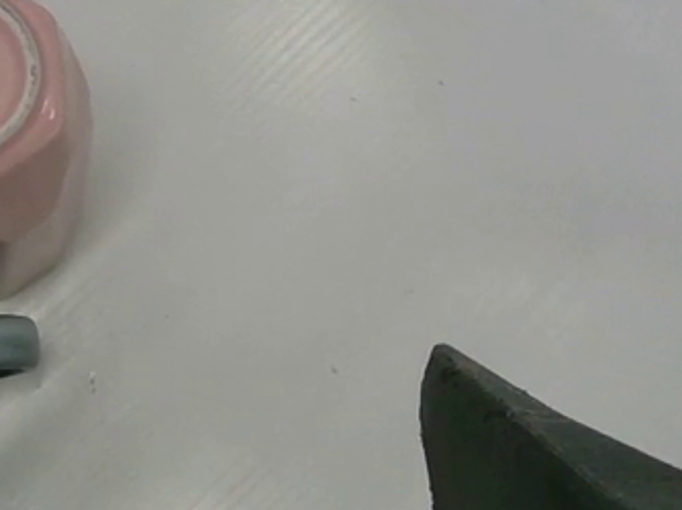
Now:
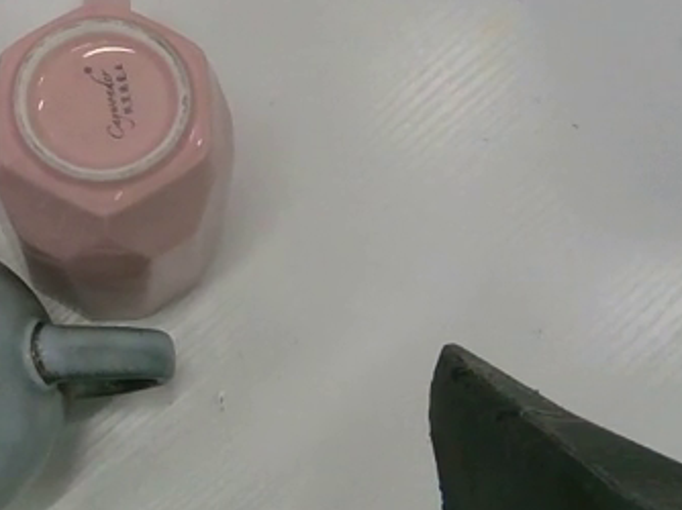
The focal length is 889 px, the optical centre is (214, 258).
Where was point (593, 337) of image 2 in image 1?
[462, 295]
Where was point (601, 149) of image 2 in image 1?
[465, 107]
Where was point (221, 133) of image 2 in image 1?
[76, 104]
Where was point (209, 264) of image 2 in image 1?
[73, 238]
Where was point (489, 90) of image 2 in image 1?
[355, 48]
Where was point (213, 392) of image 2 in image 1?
[83, 373]
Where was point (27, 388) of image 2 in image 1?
out of view
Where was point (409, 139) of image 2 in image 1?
[276, 100]
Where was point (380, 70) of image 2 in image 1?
[245, 28]
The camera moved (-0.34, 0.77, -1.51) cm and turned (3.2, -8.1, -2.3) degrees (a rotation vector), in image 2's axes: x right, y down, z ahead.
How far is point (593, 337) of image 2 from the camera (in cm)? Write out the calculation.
Same point in image 1: (462, 295)
Lens distortion: small
Corrected for the turn = (462, 295) rotated by (-3.2, 8.1, 2.3) degrees = (603, 361)
Parallax in y = 361 - 337 = 24 px
Pixels from centre = 361 - 258 = 103 px
Depth = (focal length · move down - pixels from centre · move ahead) / parallax = (889 · 0.77 - 103 · (-1.51)) / 24 = (684.53 - (-155.53)) / 24 = 840.06 / 24 = 35.0 cm
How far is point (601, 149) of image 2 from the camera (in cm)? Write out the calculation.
Same point in image 1: (465, 107)
Lens distortion: small
Corrected for the turn = (465, 107) rotated by (-3.2, 8.1, 2.3) degrees = (610, 164)
Parallax in y = 164 - 149 = 15 px
Pixels from centre = 164 - 258 = -94 px
Depth = (focal length · move down - pixels from centre · move ahead) / parallax = (889 · 0.77 - (-94) · (-1.51)) / 15 = (684.53 - 141.94) / 15 = 542.59 / 15 = 36.2 cm
